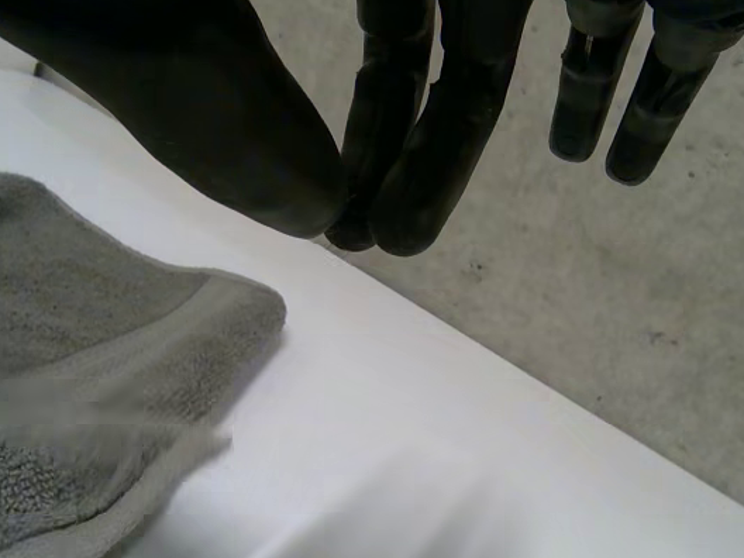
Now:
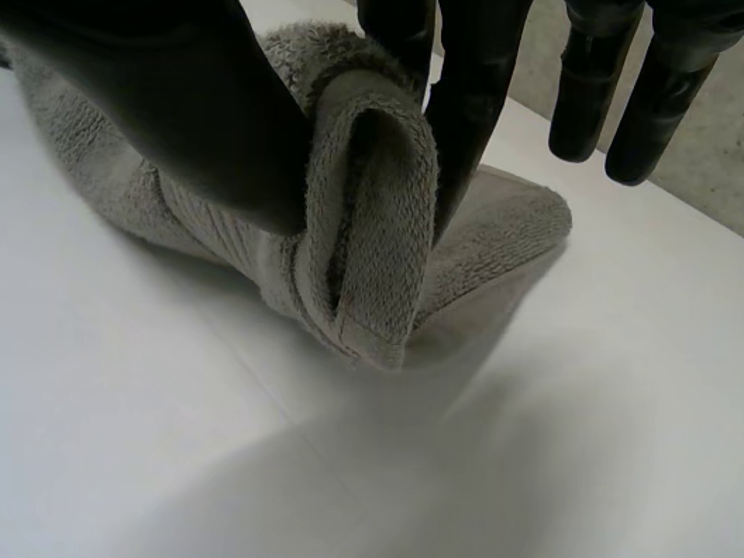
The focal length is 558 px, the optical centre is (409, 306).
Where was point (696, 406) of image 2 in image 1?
[413, 519]
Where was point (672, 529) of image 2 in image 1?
out of view
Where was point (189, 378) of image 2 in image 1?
out of view
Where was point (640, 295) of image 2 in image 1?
[373, 410]
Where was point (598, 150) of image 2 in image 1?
[358, 269]
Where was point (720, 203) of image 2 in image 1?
[463, 317]
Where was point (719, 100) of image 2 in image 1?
[453, 229]
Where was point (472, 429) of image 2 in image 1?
out of view
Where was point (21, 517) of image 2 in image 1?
out of view
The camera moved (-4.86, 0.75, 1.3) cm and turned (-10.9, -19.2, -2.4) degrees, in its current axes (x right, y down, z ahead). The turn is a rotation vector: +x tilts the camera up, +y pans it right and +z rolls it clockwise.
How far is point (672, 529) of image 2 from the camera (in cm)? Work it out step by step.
Match in image 1: out of view, so can't triangulate
Depth by eye ≈ 21.6 cm
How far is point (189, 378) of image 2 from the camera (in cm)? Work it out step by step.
Match in image 1: out of view, so can't triangulate
Depth by eye ≈ 19.2 cm
